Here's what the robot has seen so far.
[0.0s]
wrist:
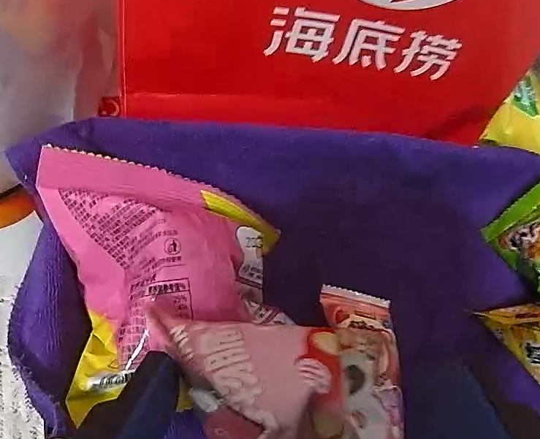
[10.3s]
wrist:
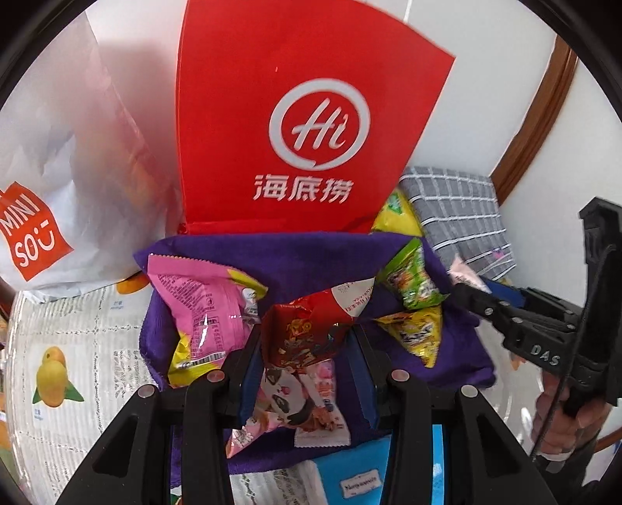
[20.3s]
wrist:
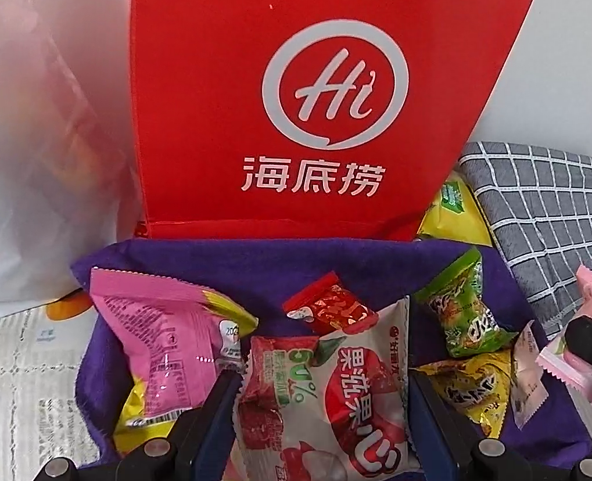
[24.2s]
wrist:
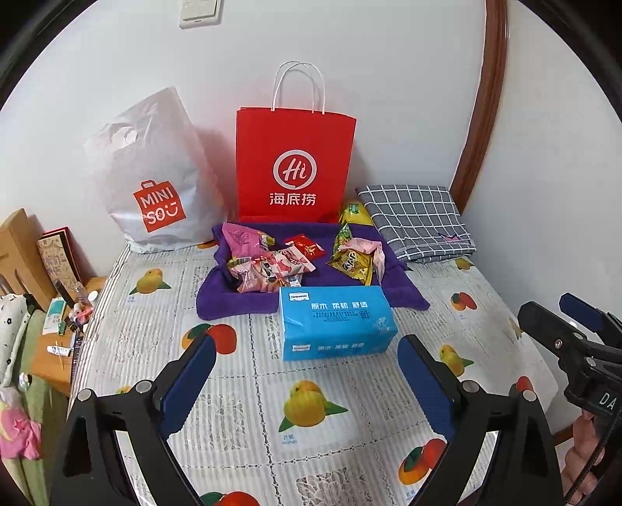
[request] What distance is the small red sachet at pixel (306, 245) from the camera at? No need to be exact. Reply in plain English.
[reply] The small red sachet at pixel (306, 245) sits about 47 cm away.
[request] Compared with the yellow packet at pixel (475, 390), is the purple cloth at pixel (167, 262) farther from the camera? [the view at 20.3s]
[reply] Yes.
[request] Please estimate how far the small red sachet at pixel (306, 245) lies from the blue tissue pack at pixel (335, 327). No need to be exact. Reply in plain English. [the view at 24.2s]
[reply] They're about 22 cm apart.
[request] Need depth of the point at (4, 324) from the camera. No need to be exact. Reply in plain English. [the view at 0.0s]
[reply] 17 cm, roughly.
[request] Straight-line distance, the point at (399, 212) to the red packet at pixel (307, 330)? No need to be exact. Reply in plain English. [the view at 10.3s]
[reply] Roughly 28 cm.
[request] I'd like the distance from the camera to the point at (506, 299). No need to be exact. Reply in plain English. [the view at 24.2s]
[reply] Roughly 54 cm.
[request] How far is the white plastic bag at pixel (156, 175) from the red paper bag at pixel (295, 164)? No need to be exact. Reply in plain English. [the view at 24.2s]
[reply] That's roughly 26 cm.
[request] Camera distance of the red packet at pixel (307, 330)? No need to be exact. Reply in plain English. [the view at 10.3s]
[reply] I'd estimate 10 cm.
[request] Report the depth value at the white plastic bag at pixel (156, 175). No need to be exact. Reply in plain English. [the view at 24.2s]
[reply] Close to 33 cm.
